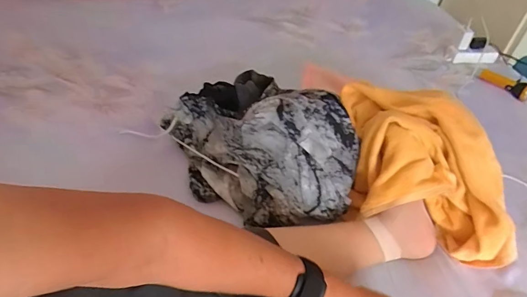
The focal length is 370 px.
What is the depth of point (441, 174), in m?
0.511
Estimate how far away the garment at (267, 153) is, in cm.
62.9
